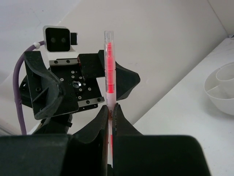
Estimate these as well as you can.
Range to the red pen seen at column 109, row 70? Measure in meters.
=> 0.130 meters.
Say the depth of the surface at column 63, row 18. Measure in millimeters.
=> 560 millimeters.
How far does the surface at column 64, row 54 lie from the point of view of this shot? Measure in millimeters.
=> 259 millimeters.
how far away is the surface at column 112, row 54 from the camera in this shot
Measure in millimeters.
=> 125 millimeters.
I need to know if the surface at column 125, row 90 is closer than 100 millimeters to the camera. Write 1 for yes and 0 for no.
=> 0
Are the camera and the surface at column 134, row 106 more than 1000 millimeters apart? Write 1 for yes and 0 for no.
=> 0
